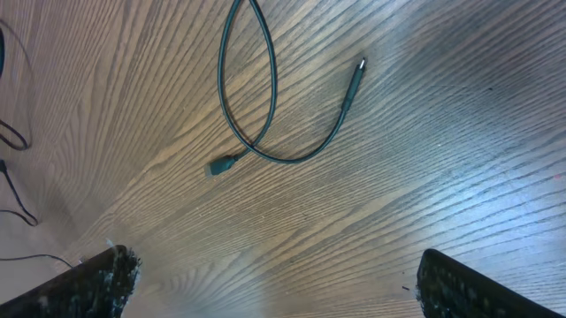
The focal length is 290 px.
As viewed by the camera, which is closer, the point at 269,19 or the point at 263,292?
the point at 269,19

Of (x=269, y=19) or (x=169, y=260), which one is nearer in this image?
(x=269, y=19)

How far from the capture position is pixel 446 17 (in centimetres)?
17.6

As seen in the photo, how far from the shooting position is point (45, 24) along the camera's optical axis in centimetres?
33.2

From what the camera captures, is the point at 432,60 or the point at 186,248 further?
the point at 186,248

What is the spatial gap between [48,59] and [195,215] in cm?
27.2

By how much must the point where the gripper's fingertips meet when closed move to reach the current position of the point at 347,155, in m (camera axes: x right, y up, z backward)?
(0.058, 0.037, -0.155)

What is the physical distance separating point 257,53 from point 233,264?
11.42 inches

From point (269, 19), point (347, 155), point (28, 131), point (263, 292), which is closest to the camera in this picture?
point (269, 19)

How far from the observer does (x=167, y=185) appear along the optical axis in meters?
0.379

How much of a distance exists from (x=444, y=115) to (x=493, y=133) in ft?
0.109

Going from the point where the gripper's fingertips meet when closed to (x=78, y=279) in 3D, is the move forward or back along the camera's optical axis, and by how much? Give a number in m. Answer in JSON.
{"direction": "back", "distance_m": 0.027}

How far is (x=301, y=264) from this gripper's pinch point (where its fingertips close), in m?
0.263

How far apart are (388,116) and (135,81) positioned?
10.43 inches

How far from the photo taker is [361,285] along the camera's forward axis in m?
0.315

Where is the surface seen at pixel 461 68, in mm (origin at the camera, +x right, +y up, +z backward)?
(118, 58, -185)

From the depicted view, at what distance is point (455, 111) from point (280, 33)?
0.141 metres

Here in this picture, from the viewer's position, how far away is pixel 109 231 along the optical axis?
20.45 inches

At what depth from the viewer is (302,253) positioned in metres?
0.330

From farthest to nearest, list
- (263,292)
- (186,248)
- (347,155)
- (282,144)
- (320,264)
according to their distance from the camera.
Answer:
(186,248) → (263,292) → (320,264) → (282,144) → (347,155)

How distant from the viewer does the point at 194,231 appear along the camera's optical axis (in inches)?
15.87

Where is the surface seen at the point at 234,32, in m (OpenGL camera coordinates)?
(-0.038, 0.105, -0.239)

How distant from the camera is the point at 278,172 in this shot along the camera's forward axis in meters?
0.290

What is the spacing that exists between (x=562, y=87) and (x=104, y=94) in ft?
1.383

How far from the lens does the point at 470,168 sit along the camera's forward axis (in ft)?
0.693

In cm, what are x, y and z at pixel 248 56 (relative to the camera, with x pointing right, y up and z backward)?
(-2.7, 8.7, -24.4)

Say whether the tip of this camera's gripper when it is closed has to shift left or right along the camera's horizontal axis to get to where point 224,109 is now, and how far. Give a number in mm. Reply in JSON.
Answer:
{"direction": "left", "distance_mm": 54}
